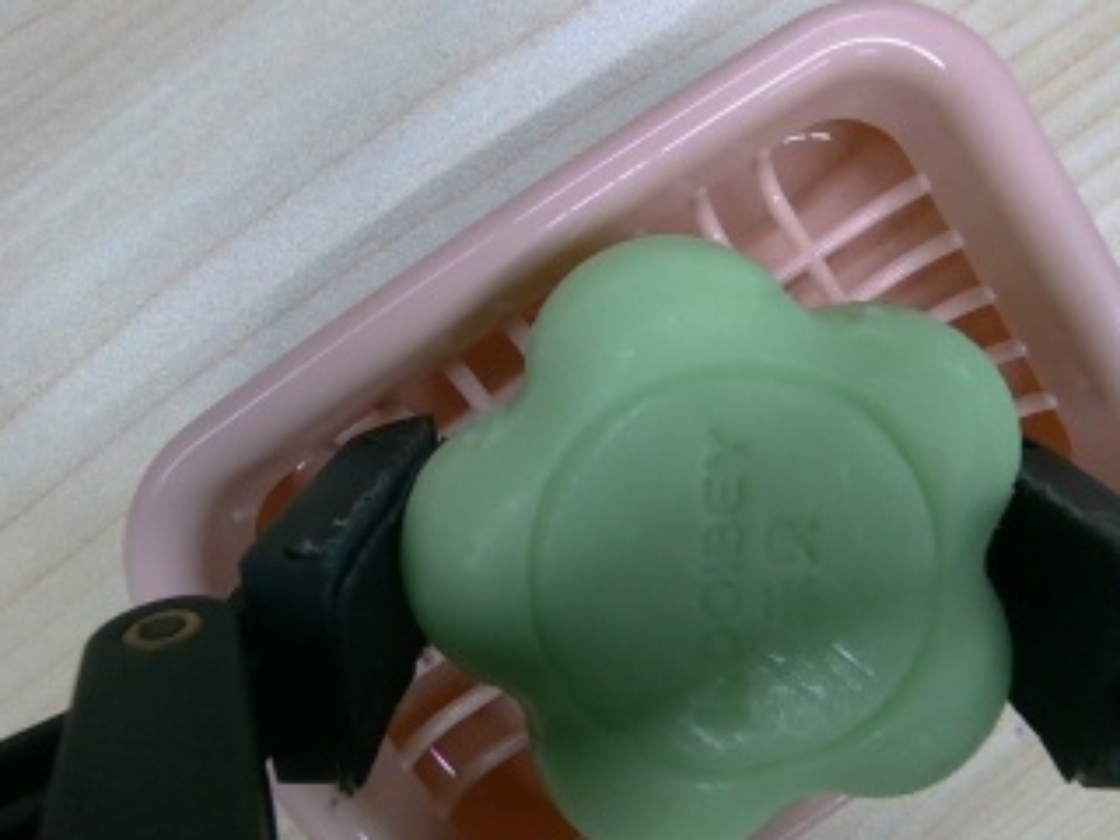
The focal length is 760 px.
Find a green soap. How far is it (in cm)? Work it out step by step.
Location: (698, 530)
Endpoints: (404, 539), (985, 539)
Size in the image = 985 − 404 = 581 px
Real size ≈ 5.7 cm
Distance from the camera = focal length × real size / size in the image = 760 × 5.7 / 581 = 7.5 cm
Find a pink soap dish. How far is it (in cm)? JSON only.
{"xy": [848, 155], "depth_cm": 10.7}
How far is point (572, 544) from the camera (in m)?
0.07
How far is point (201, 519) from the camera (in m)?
0.09
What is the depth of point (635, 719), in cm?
7.3
